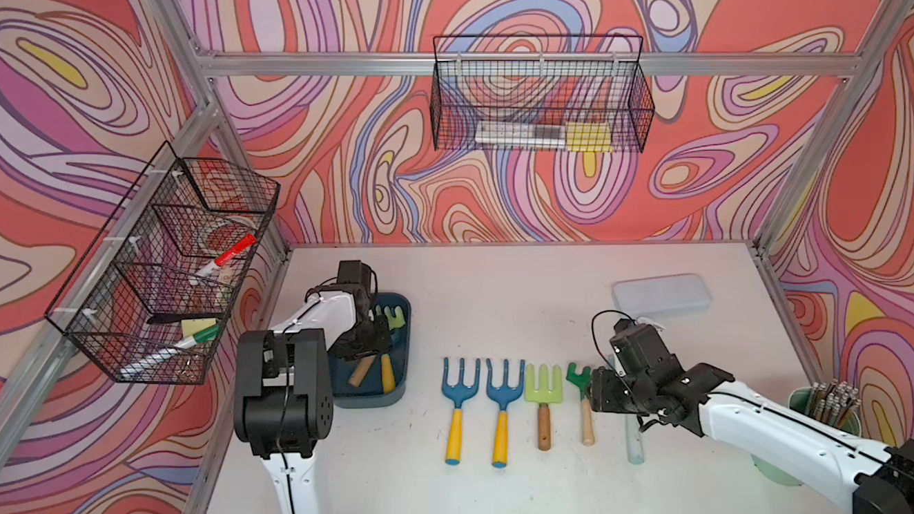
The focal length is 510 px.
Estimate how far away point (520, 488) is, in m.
0.87
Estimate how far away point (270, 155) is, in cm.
106.5
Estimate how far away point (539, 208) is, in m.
1.20
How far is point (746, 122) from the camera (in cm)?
102.7
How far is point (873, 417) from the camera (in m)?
0.91
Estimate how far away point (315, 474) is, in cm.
58.2
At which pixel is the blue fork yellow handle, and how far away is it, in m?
(503, 394), 0.977 m
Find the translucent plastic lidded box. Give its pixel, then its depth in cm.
(656, 294), 110.6 cm
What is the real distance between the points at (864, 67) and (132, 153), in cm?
123.2
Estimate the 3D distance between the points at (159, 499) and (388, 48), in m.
0.87
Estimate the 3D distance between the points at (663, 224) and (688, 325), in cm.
28.7
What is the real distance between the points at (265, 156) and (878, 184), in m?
1.17
